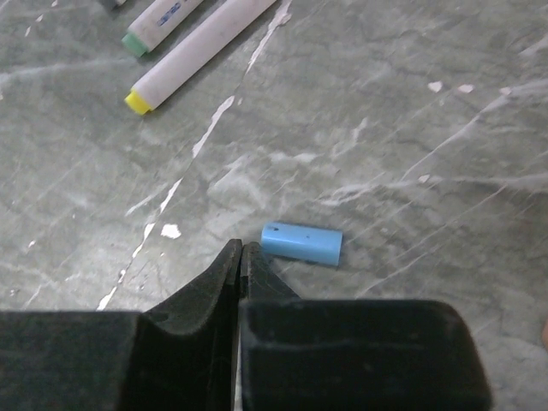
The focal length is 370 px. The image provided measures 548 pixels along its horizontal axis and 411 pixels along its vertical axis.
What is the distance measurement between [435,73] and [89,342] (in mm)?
149

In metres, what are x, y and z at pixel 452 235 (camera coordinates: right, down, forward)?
(0.066, 0.011, 0.140)

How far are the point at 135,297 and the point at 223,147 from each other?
0.08 meters

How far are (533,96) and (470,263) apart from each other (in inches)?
2.54

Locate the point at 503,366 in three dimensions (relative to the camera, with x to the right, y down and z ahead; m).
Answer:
(0.082, 0.058, 0.136)

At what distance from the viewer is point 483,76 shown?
0.14 meters

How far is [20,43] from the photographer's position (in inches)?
7.01

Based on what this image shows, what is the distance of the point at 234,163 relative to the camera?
156 mm

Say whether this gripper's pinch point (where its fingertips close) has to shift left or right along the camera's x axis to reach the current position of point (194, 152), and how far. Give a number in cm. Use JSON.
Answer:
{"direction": "left", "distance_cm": 2.2}

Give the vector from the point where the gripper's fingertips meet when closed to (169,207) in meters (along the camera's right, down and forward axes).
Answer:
(-0.034, -0.017, 0.012)

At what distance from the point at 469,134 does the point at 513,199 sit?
0.03 meters

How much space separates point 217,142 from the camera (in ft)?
0.52

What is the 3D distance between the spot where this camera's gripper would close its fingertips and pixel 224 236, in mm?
12

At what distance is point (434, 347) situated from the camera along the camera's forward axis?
0.107 ft

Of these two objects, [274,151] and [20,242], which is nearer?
[274,151]

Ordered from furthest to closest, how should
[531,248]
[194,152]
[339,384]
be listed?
[194,152], [531,248], [339,384]

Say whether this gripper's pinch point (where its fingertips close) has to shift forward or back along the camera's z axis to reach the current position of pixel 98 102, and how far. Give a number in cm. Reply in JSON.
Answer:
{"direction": "forward", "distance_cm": 2.0}

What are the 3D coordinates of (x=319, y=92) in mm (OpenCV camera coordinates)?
(18, -46, 151)

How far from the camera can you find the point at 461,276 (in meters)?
0.14

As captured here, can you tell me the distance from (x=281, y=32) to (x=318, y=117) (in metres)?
0.04

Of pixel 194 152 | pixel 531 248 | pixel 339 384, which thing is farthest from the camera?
pixel 194 152

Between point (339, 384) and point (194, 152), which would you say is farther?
point (194, 152)

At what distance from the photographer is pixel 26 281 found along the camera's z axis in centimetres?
17.3

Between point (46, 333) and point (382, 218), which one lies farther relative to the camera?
point (382, 218)

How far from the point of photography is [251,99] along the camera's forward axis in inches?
6.13

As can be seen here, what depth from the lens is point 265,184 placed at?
0.15 metres
